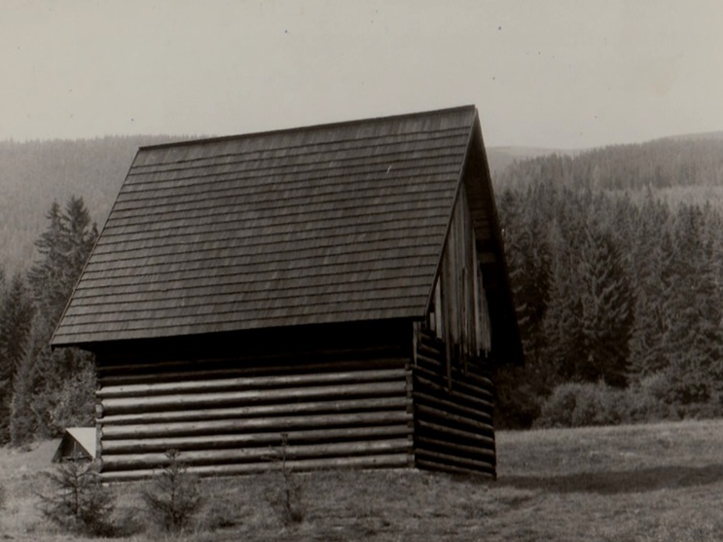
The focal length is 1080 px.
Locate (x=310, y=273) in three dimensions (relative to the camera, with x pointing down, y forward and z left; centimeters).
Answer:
(6, 2087, 98)

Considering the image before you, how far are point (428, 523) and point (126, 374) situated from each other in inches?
330

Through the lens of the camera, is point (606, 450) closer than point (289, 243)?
No

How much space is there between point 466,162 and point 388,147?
1.70 meters

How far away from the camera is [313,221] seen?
2201cm

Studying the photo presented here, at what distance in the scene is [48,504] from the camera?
1817 cm

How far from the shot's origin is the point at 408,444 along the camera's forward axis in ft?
65.1

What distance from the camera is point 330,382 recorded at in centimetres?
2048

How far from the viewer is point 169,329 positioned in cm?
2104

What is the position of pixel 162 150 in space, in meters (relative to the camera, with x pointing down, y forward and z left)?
(-2.88, 25.66, 4.77)

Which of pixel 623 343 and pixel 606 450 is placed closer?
pixel 606 450

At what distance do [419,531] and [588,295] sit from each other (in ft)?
214

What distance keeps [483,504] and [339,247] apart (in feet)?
19.2

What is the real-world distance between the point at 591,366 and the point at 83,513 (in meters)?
64.6

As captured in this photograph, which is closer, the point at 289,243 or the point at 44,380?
the point at 289,243

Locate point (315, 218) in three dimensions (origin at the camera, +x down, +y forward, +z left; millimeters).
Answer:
(-1078, 22057, 938)

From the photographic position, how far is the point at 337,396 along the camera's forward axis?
2040 cm

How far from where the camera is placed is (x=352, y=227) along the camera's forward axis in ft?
70.4

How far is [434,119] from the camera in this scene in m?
23.2

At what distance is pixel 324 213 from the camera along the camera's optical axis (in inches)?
870

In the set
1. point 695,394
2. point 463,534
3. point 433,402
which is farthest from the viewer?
point 695,394

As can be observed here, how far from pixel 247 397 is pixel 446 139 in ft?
22.2

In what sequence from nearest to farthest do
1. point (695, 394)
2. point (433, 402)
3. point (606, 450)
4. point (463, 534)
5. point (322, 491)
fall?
point (463, 534), point (322, 491), point (433, 402), point (606, 450), point (695, 394)
